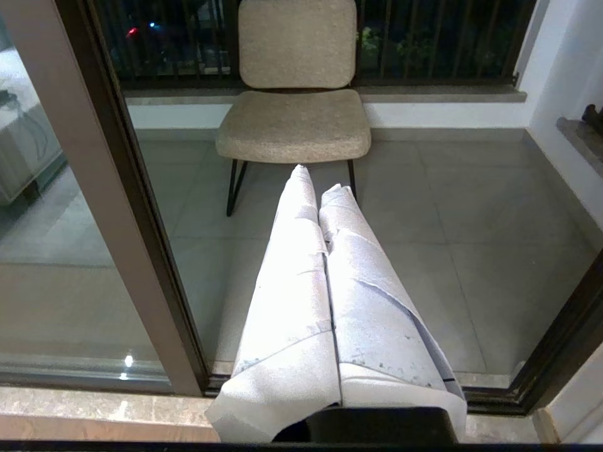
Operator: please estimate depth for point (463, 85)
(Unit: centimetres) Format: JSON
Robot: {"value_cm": 215}
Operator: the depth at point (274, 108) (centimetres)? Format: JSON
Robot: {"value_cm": 181}
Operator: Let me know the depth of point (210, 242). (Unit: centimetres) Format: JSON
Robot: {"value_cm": 175}
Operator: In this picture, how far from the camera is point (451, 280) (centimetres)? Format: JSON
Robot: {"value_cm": 155}
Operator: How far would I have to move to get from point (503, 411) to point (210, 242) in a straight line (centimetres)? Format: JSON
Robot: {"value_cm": 122}
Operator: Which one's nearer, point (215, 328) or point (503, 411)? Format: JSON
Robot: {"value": "point (503, 411)"}
